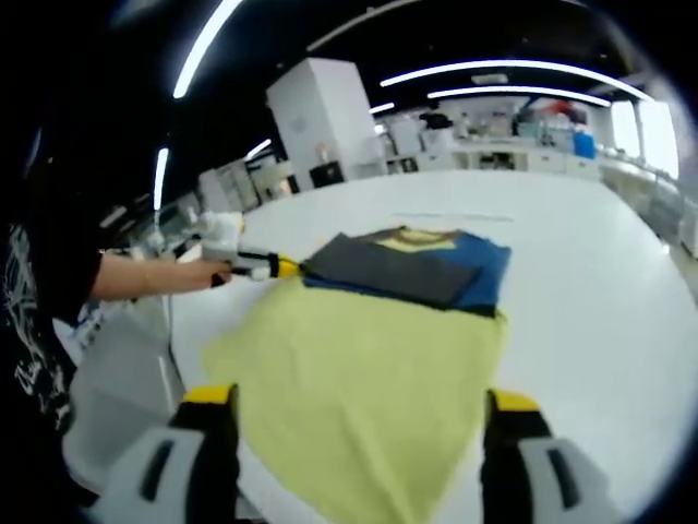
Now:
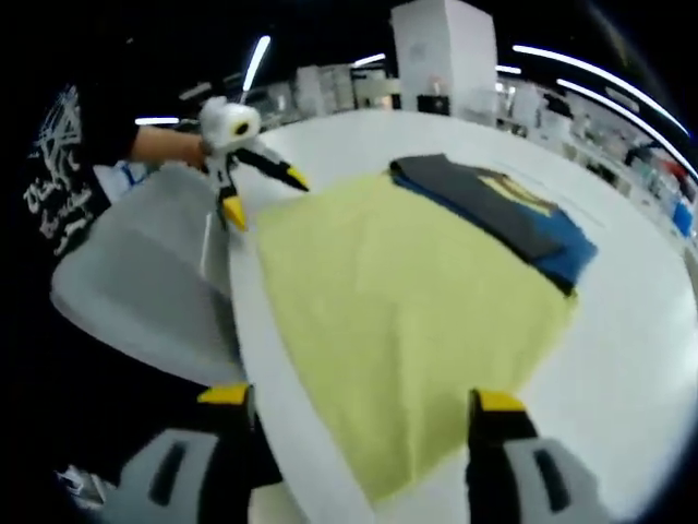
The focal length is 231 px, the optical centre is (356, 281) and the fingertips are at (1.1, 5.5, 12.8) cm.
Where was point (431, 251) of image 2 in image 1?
[354, 344]
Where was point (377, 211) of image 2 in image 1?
[298, 323]
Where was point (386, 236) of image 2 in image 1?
[312, 345]
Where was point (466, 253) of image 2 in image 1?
[385, 331]
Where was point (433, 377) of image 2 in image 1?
[392, 449]
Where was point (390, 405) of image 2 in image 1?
[366, 483]
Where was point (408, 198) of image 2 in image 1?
[321, 297]
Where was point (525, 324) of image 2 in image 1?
[459, 368]
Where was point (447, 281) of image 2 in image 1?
[376, 366]
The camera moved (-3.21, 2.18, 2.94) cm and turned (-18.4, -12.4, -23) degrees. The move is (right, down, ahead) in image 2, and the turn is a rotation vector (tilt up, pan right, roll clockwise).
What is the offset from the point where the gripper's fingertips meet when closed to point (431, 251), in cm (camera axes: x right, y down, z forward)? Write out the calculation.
Match in image 1: (354, 344)
Lens distortion: too large to triangulate
Depth ≈ 20.8 cm
Right of the camera ≈ 7.1 cm
Down from the camera ≈ -2.8 cm
Offset = (right, down, depth) − fingertips = (7.1, -2.8, 20.8) − (1.1, 5.5, 12.8) = (6.0, -8.3, 8.0) cm
Between the fingers? no
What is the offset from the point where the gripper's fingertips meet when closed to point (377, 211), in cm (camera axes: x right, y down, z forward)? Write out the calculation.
Match in image 1: (298, 323)
Lens distortion: too large to triangulate
Depth ≈ 26.6 cm
Right of the camera ≈ 2.6 cm
Down from the camera ≈ -8.4 cm
Offset = (right, down, depth) − fingertips = (2.6, -8.4, 26.6) − (1.1, 5.5, 12.8) = (1.5, -13.9, 13.8) cm
Between the fingers? no
